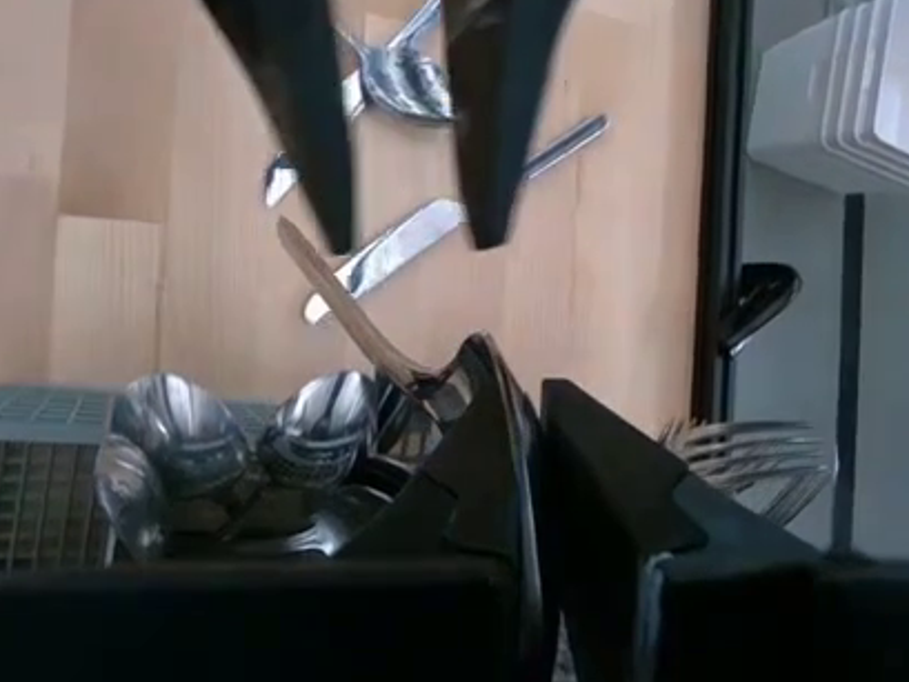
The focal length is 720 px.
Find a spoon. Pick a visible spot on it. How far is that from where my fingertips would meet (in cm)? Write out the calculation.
Where the fingertips would meet: at (524, 420), depth ≈ 10.9 cm
Spoon: at (174, 420), depth ≈ 23.3 cm
Ahead = object depth − fingertip depth = 23.3 − 10.9 = 12.4 cm
Right of the fingertips ≈ -10.1 cm
Down from the fingertips ≈ 2.2 cm
Straight-line distance = √(ahead² + right² + down²) = √(12.4² + (-10.1)² + 2.2²) = 16.1 cm
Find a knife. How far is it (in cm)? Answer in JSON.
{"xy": [441, 216], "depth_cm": 40.5}
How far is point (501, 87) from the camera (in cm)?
14.3
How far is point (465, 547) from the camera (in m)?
0.060
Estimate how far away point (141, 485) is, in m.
0.200
